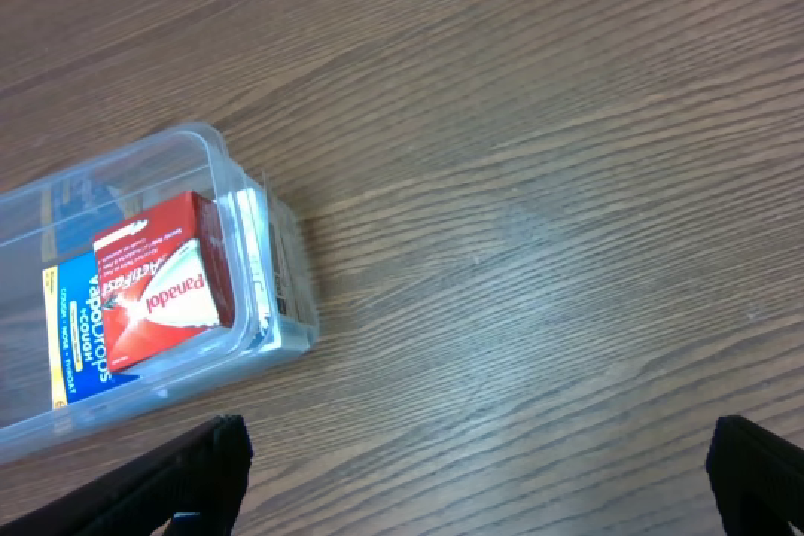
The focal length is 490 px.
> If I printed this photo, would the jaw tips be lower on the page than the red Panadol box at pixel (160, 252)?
yes
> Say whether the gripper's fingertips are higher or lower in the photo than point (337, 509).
higher
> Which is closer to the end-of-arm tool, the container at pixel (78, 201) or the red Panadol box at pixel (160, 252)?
the red Panadol box
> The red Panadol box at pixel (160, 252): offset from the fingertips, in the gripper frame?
left 17.7 cm, down 3.4 cm and forward 17.6 cm
